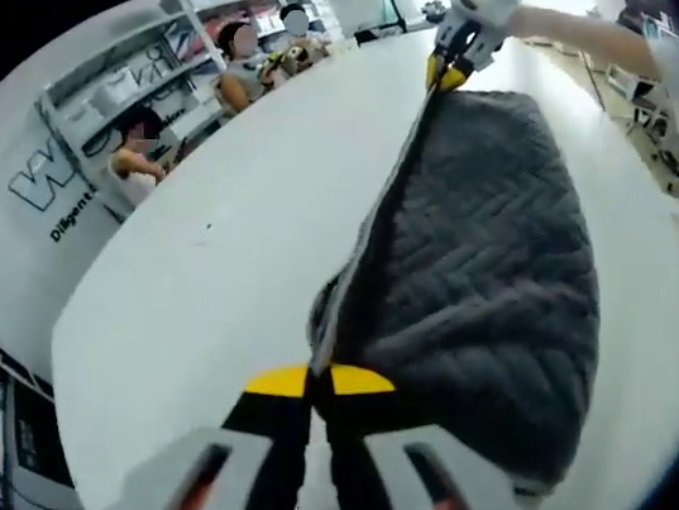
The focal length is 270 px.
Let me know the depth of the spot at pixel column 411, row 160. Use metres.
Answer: The camera is 0.235 metres from the spot at pixel column 411, row 160.
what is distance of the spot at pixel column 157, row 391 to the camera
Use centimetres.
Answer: It's about 19.7 centimetres away.
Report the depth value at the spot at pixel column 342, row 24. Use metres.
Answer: It's 3.799 metres away.
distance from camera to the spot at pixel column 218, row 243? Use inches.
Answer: 12.7 inches, roughly.
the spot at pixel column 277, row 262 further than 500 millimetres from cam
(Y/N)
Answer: N
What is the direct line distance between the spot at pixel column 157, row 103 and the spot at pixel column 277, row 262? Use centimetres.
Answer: Around 320.2 centimetres.
